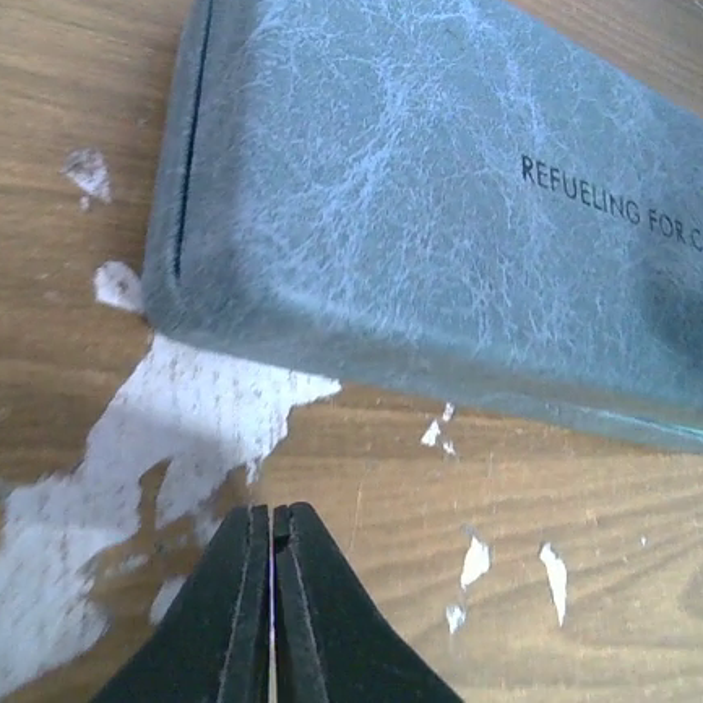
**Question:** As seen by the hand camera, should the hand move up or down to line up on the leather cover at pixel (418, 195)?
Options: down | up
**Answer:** up

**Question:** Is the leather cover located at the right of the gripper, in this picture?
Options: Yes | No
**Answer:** Yes

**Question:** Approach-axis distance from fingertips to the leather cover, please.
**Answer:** 0.6 in

